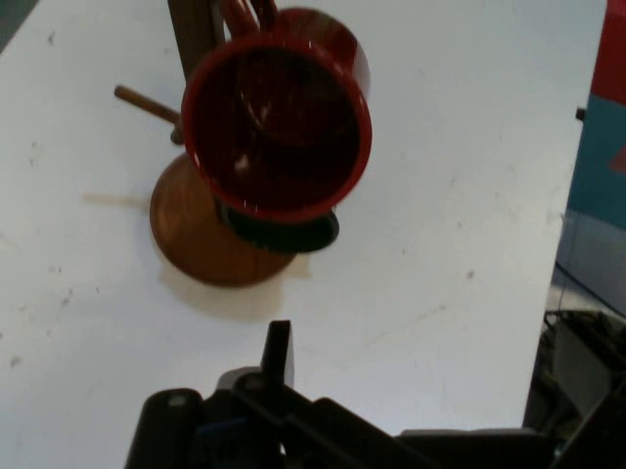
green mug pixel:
[284, 233]
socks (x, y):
no socks in view
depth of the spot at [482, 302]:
0.527 metres
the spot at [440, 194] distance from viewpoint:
0.573 metres
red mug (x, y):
[278, 127]
